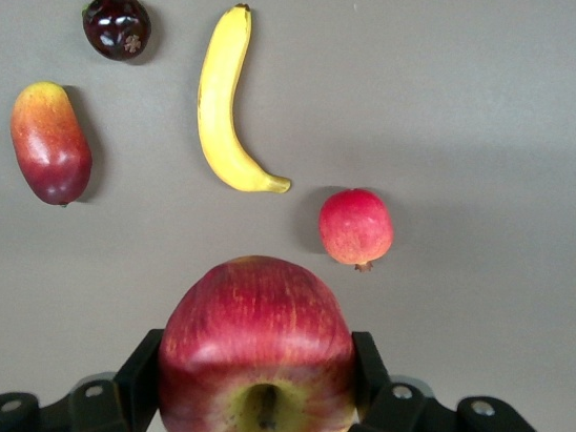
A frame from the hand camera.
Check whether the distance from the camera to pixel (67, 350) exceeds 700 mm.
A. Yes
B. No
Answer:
B
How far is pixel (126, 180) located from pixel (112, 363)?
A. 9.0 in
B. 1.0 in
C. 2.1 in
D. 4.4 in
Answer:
A
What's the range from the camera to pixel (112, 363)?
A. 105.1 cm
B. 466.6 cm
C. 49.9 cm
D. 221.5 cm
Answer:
C
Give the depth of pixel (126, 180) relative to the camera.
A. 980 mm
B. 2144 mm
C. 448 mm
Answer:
C
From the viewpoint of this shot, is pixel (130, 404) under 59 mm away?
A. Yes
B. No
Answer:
B
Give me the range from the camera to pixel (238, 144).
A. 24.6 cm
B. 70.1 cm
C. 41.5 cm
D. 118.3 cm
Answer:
C
